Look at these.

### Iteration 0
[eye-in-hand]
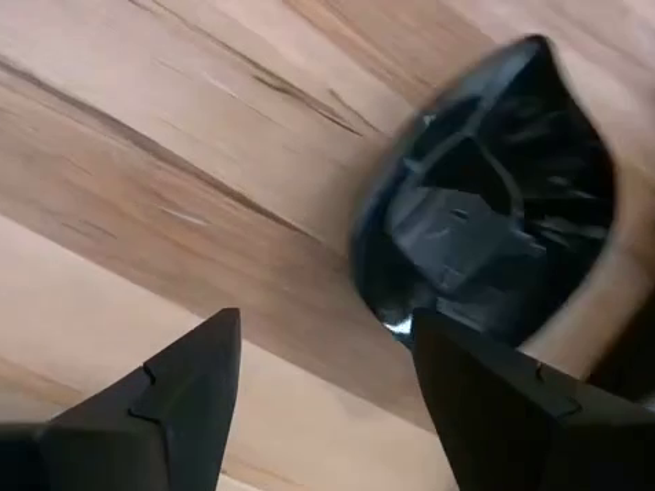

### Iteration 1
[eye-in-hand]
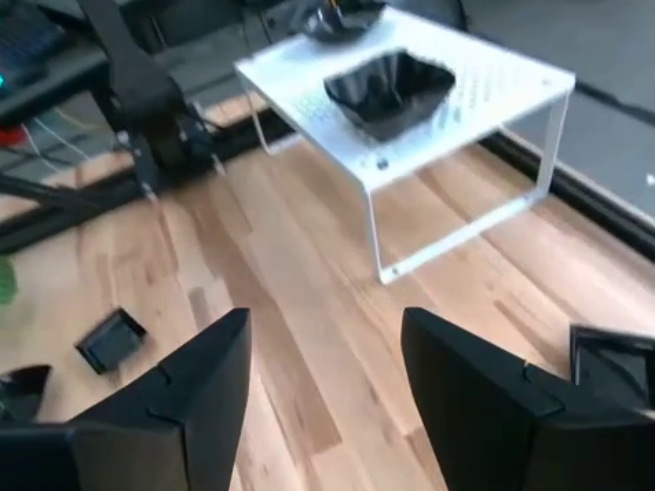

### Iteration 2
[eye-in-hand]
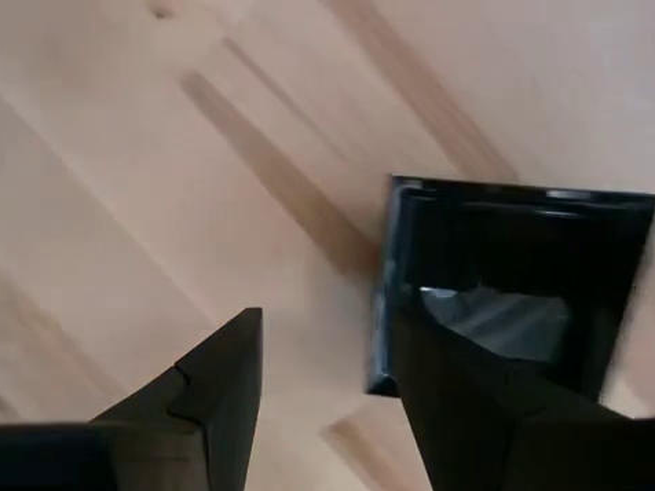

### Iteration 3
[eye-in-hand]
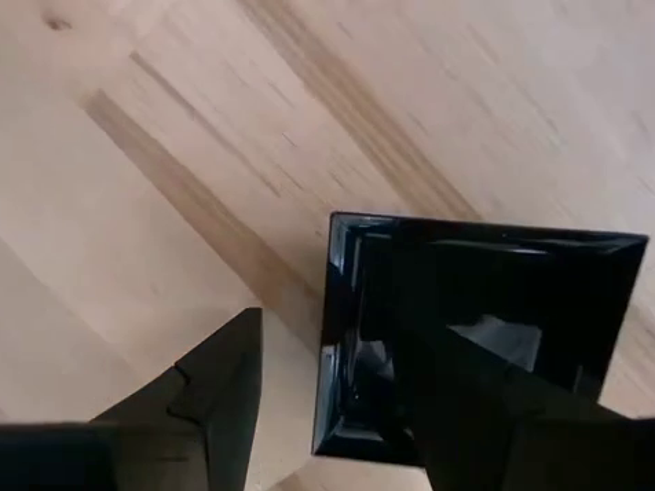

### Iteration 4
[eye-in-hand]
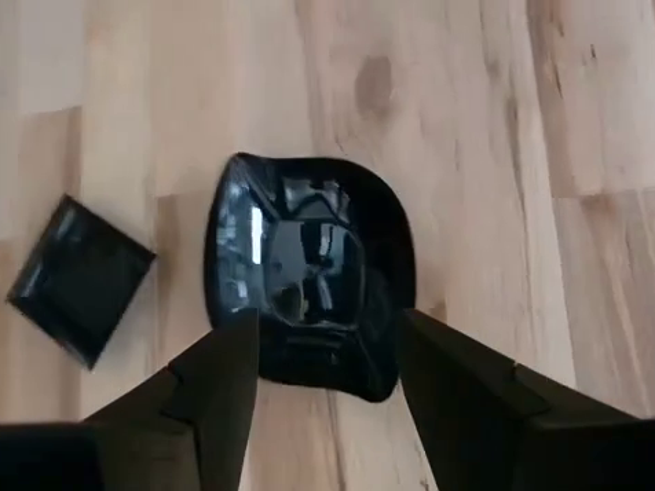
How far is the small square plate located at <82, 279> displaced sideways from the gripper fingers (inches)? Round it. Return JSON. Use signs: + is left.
{"left_in": 4}
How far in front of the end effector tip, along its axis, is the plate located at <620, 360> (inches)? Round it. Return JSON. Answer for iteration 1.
{"value_in": 8}
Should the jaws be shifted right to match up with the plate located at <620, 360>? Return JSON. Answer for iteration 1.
{"value": true}
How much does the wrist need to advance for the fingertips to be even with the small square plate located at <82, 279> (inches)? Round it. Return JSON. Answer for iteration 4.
{"value_in": 4}
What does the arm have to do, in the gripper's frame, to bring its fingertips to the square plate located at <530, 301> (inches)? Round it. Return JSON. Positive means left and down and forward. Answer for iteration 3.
{"left_in": -2, "down_in": 0, "forward_in": 0}
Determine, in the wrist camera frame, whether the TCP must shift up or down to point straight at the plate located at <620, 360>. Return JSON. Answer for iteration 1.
{"value": "down"}
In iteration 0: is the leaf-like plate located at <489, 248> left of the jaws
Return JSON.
{"value": false}
